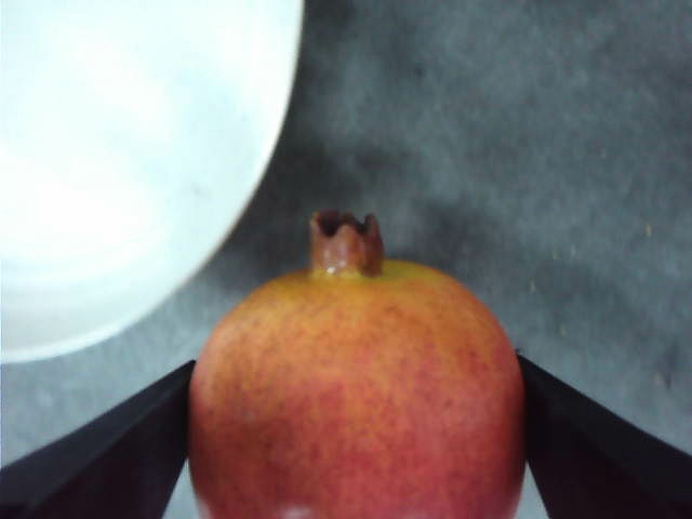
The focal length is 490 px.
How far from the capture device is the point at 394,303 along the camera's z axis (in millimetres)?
92

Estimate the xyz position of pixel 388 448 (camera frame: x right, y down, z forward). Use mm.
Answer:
(5, 31, 80)

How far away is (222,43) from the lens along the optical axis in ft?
0.414

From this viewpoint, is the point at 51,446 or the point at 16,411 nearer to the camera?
the point at 51,446

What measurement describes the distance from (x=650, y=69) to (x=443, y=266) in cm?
7.1

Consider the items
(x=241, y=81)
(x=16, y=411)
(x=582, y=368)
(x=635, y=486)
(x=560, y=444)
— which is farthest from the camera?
(x=16, y=411)

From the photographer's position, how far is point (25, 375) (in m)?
0.170

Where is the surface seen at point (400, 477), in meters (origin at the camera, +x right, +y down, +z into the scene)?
(0.007, 0.036, 0.080)

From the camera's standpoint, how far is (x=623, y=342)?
0.142 m

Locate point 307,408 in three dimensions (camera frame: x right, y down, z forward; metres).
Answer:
(-0.008, 0.025, 0.082)

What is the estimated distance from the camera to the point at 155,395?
10.3 cm

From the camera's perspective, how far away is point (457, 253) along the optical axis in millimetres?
140

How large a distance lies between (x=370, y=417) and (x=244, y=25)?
9.7cm

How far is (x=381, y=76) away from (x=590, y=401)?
0.092m

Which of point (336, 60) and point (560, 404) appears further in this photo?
point (336, 60)

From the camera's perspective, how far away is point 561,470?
0.318 ft

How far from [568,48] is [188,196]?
0.107 m

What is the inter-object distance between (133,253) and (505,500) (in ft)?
0.379

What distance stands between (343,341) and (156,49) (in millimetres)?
98

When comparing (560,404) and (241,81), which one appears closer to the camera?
(560,404)

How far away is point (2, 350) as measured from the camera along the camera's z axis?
135 millimetres

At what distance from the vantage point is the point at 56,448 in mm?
82

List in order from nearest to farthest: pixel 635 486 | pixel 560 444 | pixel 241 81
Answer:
pixel 635 486 < pixel 560 444 < pixel 241 81
